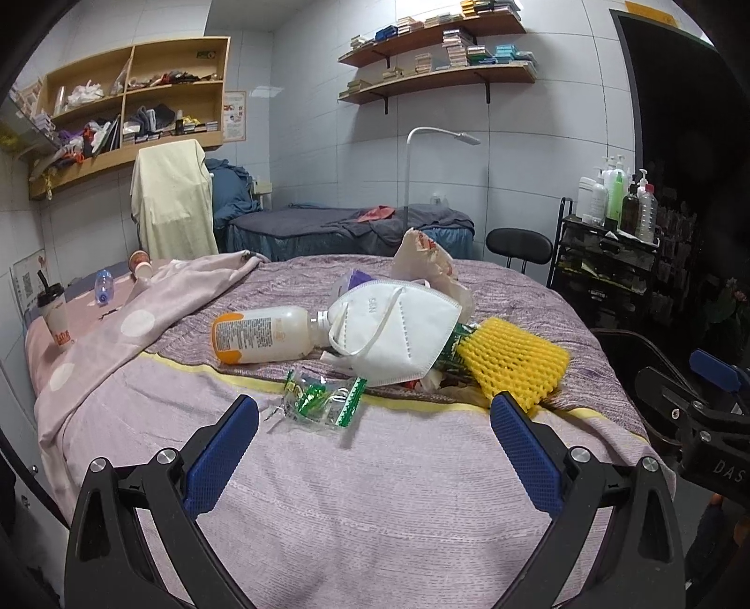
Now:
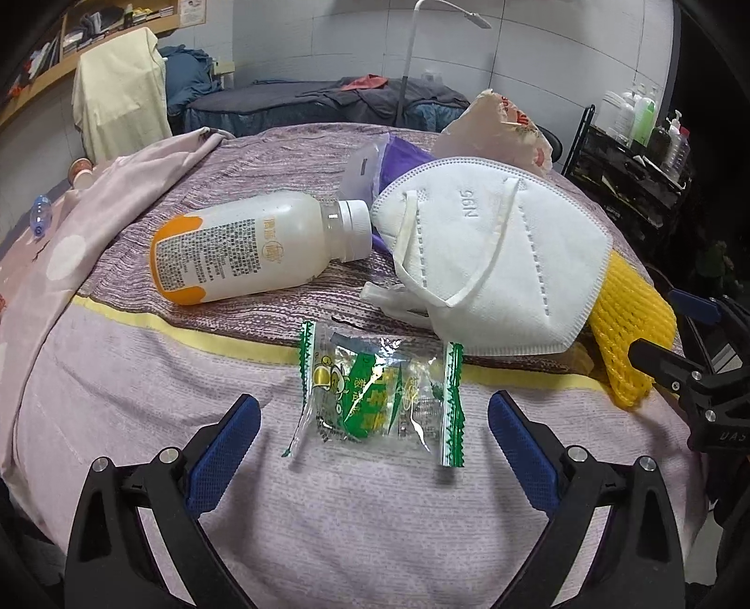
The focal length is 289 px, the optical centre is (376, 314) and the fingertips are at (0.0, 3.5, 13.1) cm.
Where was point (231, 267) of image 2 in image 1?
[257, 341]
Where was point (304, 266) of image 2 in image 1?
[297, 346]
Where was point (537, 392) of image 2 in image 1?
[426, 412]
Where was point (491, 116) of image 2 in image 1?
[412, 247]
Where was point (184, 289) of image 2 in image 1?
[230, 351]
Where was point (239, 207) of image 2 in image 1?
[263, 311]
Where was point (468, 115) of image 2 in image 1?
[402, 250]
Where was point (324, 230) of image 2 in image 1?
[308, 327]
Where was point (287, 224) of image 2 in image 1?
[288, 322]
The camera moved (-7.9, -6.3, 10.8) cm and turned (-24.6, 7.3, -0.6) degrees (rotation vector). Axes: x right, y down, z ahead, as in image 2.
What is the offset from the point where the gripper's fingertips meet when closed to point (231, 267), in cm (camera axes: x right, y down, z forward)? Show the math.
Match in image 1: (257, 341)
Lens distortion: too large to triangulate
Estimated depth ≈ 14.6 cm
Right of the camera ≈ -8.1 cm
Down from the camera ≈ -2.6 cm
Offset = (right, down, depth) - fingertips = (-8.1, -2.6, 14.6) - (0.0, 3.5, 13.1) = (-8.1, -6.1, 1.5) cm
Between the fingers? no
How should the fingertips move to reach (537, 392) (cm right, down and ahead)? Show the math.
Match in image 1: (426, 412)
Lens distortion: too large to triangulate
Estimated depth ≈ 13.6 cm
Right of the camera ≈ 8.8 cm
Down from the camera ≈ 4.3 cm
Offset = (right, down, depth) - fingertips = (8.8, 4.3, 13.6) - (0.0, 3.5, 13.1) = (8.8, 0.8, 0.5) cm
Between the fingers? no
